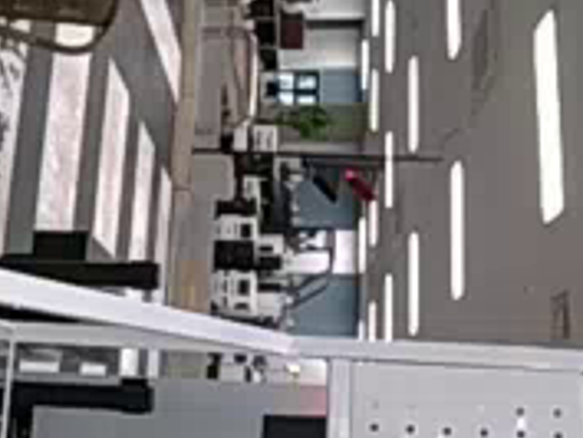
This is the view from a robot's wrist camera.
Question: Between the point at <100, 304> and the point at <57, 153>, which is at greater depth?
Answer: The point at <57, 153>

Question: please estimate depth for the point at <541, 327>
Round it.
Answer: Roughly 14 ft

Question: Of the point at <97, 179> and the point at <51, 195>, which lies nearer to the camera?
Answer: The point at <51, 195>

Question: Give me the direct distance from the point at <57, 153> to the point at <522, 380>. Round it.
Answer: Roughly 11 ft

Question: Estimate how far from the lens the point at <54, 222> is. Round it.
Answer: Roughly 11 ft

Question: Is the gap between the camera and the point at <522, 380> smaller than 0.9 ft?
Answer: Nope

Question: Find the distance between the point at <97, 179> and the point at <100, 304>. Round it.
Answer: Roughly 13 ft

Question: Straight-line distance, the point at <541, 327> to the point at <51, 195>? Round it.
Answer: Roughly 9 ft

